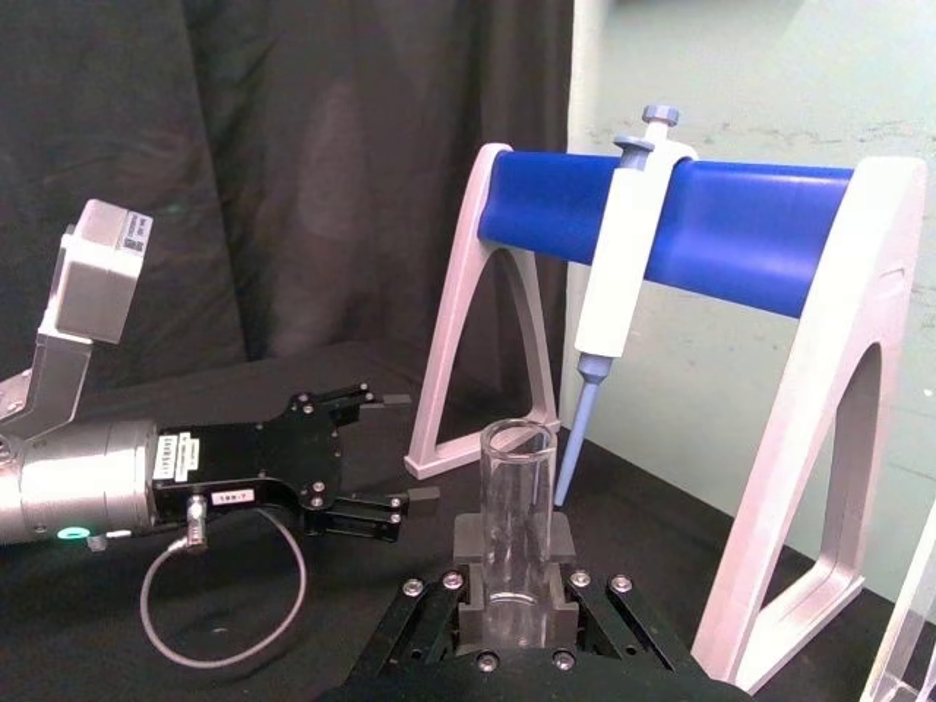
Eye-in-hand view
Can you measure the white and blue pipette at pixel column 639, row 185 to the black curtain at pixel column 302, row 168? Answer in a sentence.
From the white and blue pipette at pixel column 639, row 185 to the black curtain at pixel column 302, row 168 it is 50.2 centimeters.
